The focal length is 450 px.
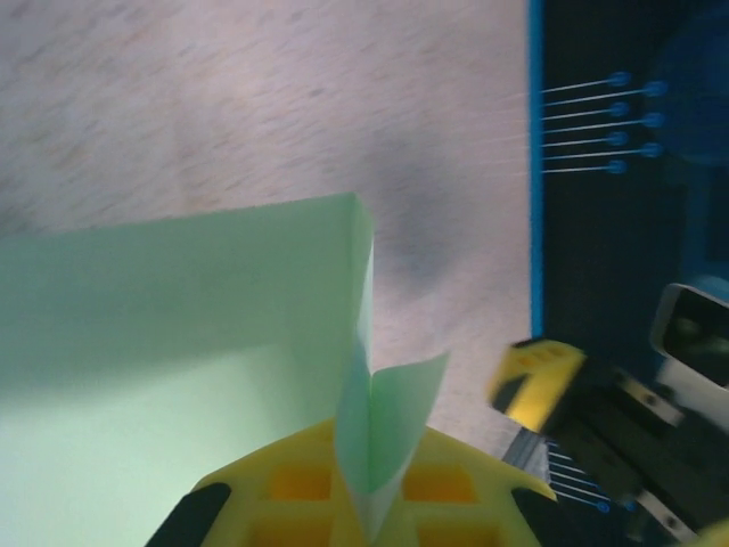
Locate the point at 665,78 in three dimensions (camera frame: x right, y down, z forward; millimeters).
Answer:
(371, -240, 539)

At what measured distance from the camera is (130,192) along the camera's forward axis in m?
0.174

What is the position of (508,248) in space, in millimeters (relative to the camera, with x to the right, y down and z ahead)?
(173, -29, 530)

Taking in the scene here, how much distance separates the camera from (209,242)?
8.09 inches

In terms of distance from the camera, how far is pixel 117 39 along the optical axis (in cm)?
16.6

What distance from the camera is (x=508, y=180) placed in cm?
51.5

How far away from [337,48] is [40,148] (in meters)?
0.176

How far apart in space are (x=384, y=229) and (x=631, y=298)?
1.547 ft

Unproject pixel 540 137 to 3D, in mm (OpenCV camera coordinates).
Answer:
(252, -194, 630)

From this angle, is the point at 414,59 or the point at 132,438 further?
the point at 414,59

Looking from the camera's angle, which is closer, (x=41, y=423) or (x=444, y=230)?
(x=41, y=423)

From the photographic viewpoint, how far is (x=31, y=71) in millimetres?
146

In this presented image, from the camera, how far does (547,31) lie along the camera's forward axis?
60.5 cm

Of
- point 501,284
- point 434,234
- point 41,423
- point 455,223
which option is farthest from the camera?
point 501,284

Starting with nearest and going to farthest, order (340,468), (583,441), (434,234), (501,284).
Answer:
1. (340,468)
2. (583,441)
3. (434,234)
4. (501,284)

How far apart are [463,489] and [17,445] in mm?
159

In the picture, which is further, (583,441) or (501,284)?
(501,284)

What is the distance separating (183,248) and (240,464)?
0.484ft

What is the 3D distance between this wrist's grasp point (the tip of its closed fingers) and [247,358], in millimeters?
140

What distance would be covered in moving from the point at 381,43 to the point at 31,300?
0.255 meters

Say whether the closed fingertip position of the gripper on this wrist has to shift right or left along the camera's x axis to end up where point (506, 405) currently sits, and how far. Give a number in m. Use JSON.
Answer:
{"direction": "right", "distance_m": 0.077}

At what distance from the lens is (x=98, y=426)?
16.9cm

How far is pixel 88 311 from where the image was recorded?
16.6 centimetres

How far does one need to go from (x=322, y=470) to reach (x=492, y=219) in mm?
449

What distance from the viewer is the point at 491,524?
55 millimetres

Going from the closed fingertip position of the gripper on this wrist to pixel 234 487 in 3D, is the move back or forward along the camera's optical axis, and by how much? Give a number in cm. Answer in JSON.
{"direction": "back", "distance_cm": 3.2}

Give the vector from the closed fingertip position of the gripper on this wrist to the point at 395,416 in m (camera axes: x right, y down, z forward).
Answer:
(0.005, -0.006, -0.006)
